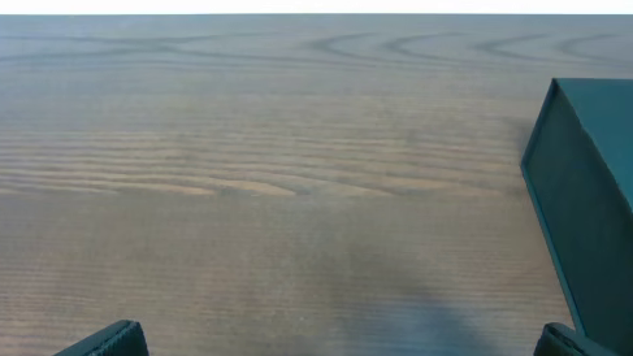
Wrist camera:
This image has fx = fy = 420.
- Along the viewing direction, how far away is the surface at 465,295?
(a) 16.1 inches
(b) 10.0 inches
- b
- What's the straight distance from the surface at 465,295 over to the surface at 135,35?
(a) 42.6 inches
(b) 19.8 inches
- b
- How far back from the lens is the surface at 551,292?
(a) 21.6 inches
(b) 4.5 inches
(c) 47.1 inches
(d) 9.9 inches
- d
